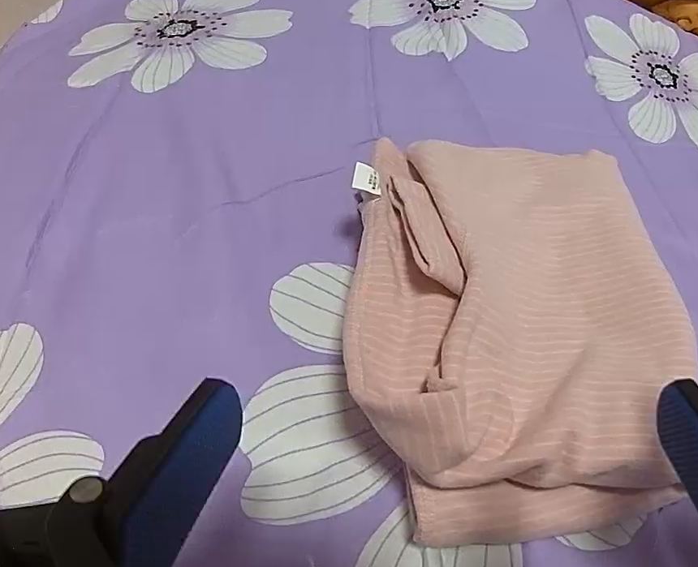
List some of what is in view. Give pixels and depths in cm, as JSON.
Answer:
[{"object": "purple flowered sheet", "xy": [146, 216], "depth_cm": 31.1}]

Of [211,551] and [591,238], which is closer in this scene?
[211,551]

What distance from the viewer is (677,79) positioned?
496 mm

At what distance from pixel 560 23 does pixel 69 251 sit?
58.1cm

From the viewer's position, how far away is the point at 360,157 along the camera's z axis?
36.9 cm

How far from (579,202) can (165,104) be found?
340 mm

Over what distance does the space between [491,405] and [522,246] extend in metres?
0.114

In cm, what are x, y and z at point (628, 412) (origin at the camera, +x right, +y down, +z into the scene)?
(12.8, 6.4, 20.2)

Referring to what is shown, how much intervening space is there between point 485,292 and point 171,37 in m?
0.437

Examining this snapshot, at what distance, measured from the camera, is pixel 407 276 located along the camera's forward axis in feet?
0.804

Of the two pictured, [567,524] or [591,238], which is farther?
[591,238]

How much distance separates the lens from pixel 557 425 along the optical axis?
20.1 cm

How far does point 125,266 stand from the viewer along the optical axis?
0.931 feet

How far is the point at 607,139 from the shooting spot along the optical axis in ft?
1.403

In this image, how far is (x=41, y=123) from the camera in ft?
1.179

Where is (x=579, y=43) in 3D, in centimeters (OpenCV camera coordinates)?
(26.9, -29.2, 50.6)

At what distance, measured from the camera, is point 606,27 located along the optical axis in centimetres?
52.3

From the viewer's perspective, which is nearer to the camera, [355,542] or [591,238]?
[355,542]
